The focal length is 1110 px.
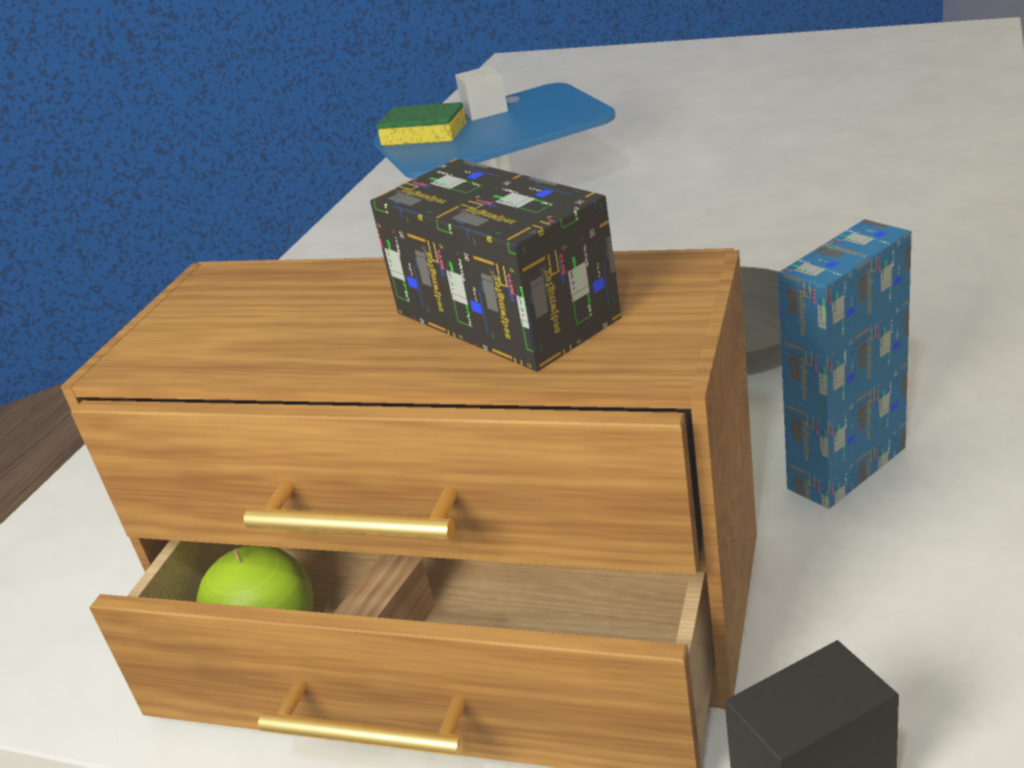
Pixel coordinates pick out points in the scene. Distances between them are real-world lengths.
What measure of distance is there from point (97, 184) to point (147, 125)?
21.0 centimetres

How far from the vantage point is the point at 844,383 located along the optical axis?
745 mm

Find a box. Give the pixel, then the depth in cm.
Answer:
(845, 359), 73.6 cm

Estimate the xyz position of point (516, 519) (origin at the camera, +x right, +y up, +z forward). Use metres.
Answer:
(0.002, -0.073, 0.600)

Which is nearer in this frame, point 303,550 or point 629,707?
point 629,707

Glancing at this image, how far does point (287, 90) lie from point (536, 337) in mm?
2775

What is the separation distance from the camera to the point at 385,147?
125.0 centimetres

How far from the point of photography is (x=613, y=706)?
1.924 feet

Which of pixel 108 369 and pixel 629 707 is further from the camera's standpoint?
pixel 108 369

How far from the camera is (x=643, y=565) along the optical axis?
0.59m

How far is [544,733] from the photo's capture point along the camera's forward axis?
0.61 m

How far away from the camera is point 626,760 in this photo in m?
0.61

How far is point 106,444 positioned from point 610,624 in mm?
332

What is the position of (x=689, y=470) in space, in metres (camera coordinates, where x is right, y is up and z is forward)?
(0.090, -0.044, 0.562)

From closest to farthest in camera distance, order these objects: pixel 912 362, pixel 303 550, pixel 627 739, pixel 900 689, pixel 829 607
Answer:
pixel 627 739 < pixel 900 689 < pixel 829 607 < pixel 303 550 < pixel 912 362

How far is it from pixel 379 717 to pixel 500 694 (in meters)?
0.09

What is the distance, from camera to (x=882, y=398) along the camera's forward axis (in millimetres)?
785

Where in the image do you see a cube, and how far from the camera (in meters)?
(481,92), 1.266 meters

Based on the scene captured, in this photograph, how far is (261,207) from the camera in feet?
10.65
